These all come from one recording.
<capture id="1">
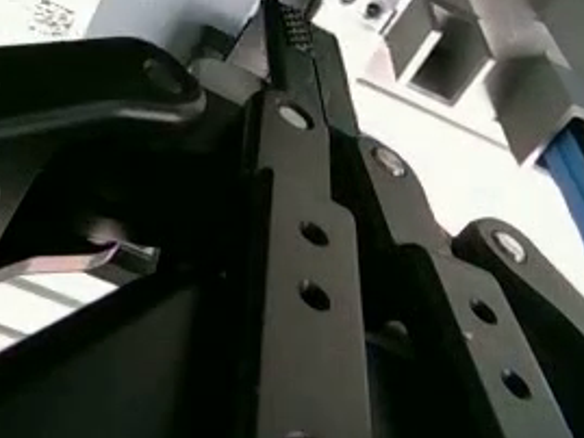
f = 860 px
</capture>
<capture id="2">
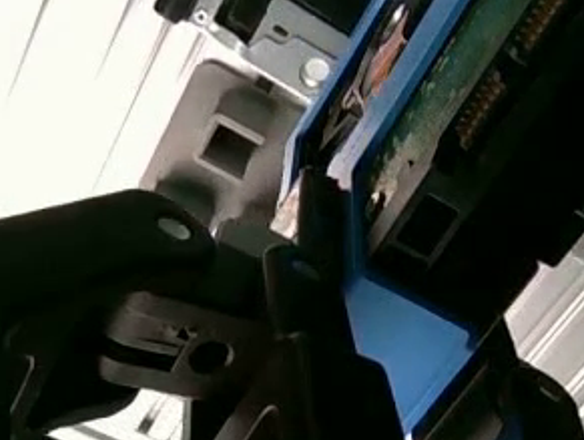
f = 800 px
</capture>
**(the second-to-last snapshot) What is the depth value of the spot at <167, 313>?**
8.5 cm

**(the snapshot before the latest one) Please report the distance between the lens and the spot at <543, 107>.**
37.3 cm

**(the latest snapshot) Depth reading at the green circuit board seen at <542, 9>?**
11.6 cm

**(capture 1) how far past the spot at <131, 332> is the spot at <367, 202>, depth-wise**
3.5 cm

